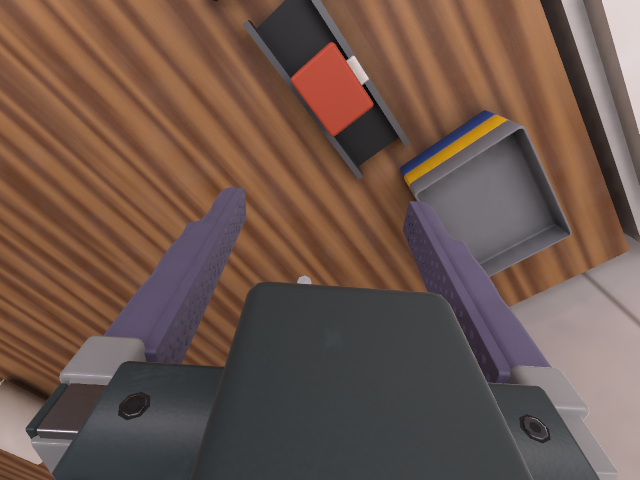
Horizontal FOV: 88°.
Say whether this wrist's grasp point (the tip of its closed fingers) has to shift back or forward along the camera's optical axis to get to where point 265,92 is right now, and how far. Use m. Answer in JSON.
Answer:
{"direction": "forward", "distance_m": 0.282}

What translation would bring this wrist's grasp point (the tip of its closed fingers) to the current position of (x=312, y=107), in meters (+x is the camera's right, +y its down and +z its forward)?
(-0.012, -0.135, 0.208)

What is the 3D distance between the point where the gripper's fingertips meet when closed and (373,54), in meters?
0.346

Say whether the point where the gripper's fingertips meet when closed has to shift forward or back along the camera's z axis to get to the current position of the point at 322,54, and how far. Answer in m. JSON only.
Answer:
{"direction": "forward", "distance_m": 0.181}

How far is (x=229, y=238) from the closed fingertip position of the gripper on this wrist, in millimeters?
53

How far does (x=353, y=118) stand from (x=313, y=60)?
7.4 cm

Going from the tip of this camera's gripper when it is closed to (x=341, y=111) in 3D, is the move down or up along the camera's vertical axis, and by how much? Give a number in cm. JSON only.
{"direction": "up", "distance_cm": 13.1}

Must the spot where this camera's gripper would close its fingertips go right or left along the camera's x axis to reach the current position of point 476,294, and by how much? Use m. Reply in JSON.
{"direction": "right", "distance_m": 0.045}

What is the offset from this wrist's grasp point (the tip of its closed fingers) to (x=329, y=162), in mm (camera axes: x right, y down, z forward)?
(11, -101, 331)

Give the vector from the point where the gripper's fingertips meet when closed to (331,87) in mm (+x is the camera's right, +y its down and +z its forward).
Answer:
(10, -152, 197)

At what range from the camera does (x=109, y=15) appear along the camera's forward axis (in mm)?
407

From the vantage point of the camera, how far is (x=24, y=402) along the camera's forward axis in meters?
0.750

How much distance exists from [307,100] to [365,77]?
0.225 ft

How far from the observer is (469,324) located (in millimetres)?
95

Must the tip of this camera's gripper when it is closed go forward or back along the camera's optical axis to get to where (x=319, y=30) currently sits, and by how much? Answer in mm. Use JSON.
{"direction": "forward", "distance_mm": 239}

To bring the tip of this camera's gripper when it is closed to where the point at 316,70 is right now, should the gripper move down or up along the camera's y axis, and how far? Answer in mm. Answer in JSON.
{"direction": "up", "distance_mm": 167}

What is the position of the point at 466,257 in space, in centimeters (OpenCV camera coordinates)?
(5.4, 0.6, 12.2)

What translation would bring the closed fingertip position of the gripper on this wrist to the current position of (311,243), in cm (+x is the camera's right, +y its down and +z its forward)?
(-1.8, 2.1, 40.5)

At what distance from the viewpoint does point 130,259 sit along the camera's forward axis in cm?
59.5

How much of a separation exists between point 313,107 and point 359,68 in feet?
0.211
